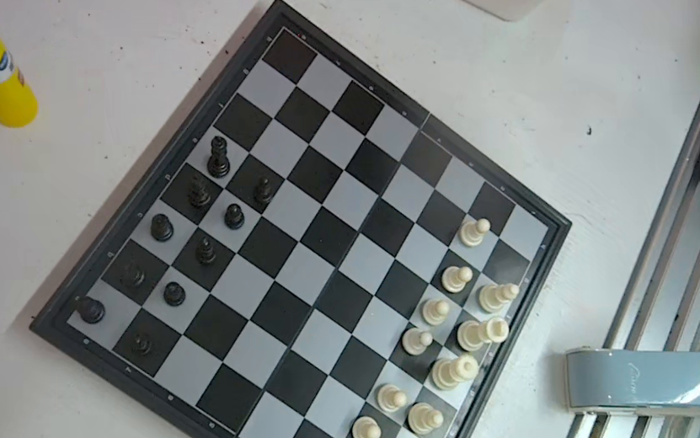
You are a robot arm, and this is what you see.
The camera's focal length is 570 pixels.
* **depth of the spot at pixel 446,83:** 43.4 centimetres
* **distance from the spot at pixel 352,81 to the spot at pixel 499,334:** 18.3 centimetres
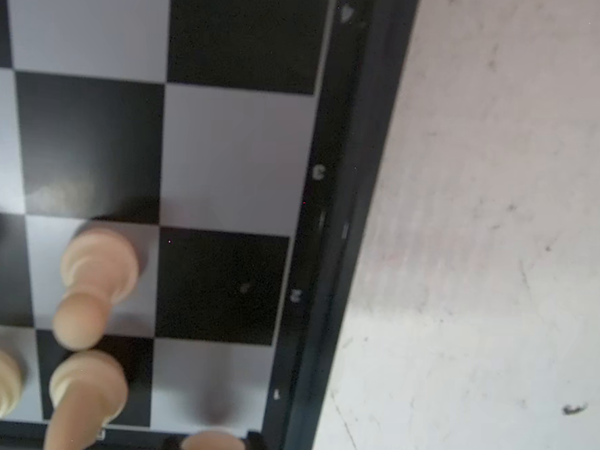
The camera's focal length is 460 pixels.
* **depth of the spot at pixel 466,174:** 12.1 centimetres
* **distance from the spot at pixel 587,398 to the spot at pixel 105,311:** 15.0 centimetres
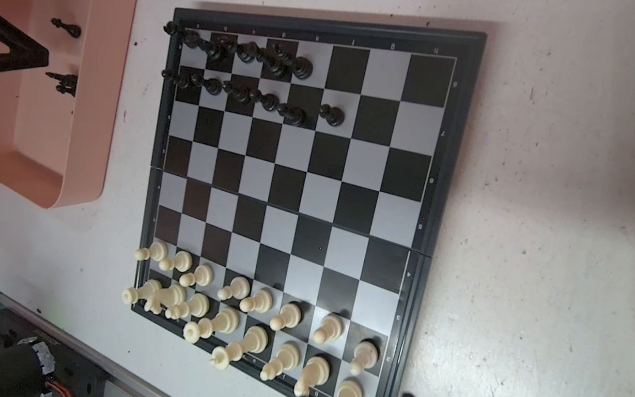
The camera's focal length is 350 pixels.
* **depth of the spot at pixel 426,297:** 22.6 centimetres
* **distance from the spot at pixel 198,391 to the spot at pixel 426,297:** 22.9 centimetres
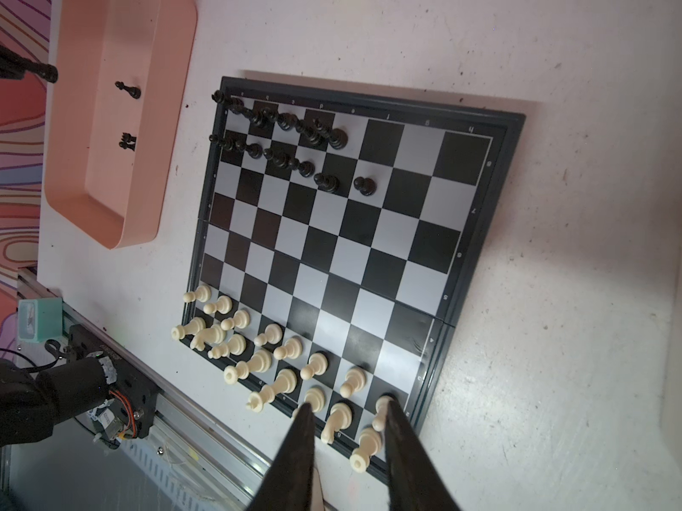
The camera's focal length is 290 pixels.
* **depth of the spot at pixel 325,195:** 22.1 centimetres
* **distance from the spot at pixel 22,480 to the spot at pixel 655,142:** 99.3 centimetres
